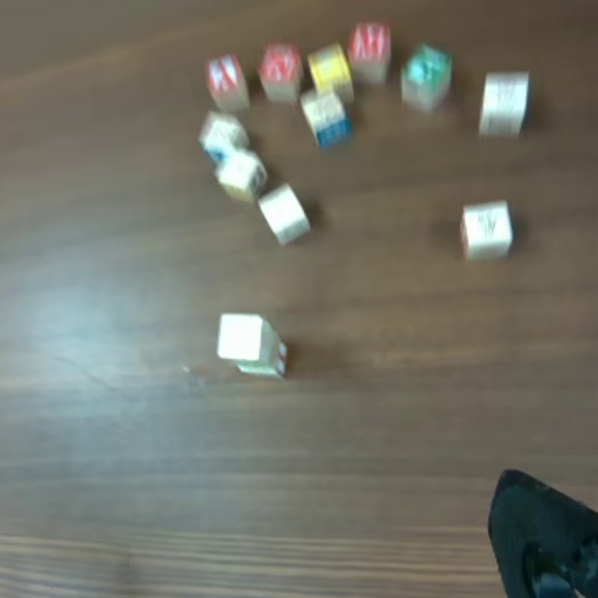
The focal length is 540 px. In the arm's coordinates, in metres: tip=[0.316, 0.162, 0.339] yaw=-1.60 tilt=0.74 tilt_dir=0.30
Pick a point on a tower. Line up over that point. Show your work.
Tower: at (249, 346)
Spot straight below the gripper: (361, 456)
Offset right in the image ≈ -0.066 m
Offset up in the image ≈ 0.075 m
Image right, in the arm's axes = (cos(yaw), sin(yaw)) = (cos(-1.60), sin(-1.60)) = (-0.029, -1.000)
Image up, in the arm's axes = (-sin(yaw), cos(yaw)) = (1.000, -0.029)
Move = offset right × image right + offset up × image up = -0.066 × (-0.029, -1.000) + 0.075 × (1.000, -0.029) = (0.077, 0.064) m
Target = tip + move = (0.316, 0.162) + (0.077, 0.064) = (0.393, 0.226) m
Length of the move = √(0.077² + 0.064²) = 0.100 m
Already lined up (within 0.02 m)? 0.100 ≥ 0.02, so no
